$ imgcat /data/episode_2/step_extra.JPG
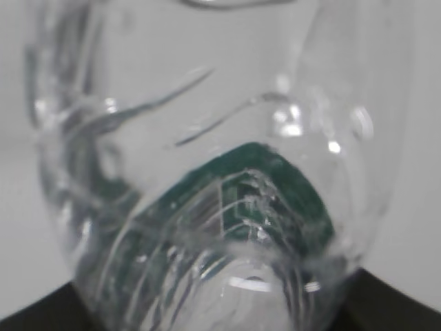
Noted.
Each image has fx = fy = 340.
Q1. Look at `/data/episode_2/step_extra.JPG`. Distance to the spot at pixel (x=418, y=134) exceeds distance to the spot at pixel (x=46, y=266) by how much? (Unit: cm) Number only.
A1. 6.0

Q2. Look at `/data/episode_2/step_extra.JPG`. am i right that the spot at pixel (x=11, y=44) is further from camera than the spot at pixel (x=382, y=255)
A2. No

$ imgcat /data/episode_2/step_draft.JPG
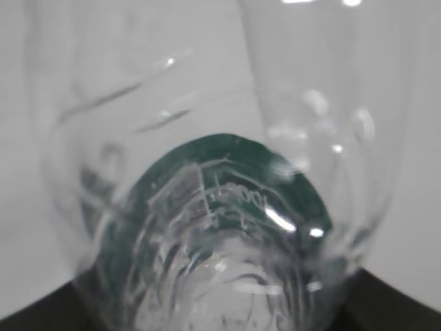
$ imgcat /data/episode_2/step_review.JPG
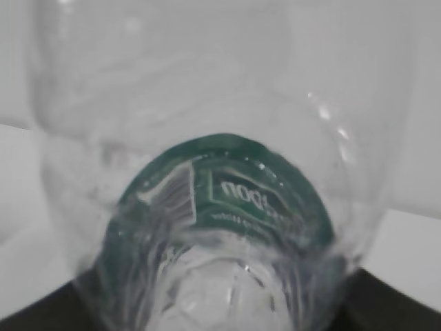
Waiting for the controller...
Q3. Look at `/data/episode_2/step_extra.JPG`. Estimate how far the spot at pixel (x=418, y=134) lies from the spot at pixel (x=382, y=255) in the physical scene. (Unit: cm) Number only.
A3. 14.4

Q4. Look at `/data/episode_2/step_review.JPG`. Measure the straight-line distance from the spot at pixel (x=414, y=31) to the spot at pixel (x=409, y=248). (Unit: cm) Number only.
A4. 23.9

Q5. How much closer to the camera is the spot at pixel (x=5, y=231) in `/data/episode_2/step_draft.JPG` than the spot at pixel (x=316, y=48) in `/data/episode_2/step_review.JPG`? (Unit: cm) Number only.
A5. 15.0

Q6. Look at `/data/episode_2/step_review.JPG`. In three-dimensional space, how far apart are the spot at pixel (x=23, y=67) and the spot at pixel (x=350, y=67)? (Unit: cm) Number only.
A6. 50.3

